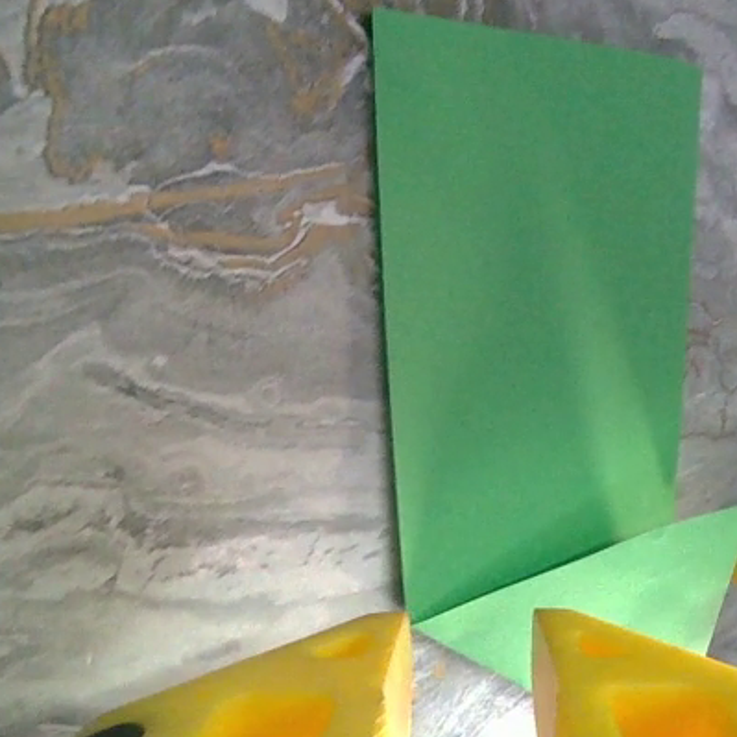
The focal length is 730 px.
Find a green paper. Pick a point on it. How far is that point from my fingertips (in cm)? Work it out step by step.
Where the fingertips would meet: pixel (468, 650), depth: about 9.3 cm
Green paper: pixel (536, 154), depth: about 13.9 cm
Forward = object depth - fingertip depth = 13.9 - 9.3 = 4.6 cm
Right of the fingertips: about 1.4 cm
Down from the fingertips: about -7.8 cm
Straight-line distance = sqrt(forward^2 + right^2 + down^2) = sqrt(4.6^2 + 1.4^2 + (-7.8)^2) = 9.2 cm
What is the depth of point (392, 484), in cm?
12.6
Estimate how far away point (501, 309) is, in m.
0.139
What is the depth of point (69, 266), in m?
0.082
